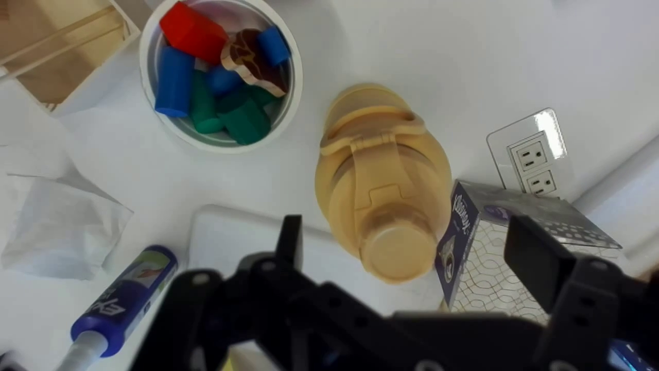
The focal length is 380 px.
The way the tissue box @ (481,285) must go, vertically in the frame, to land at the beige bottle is up.
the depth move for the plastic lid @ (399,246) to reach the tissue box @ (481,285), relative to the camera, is farther
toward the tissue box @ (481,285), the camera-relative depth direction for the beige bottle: farther
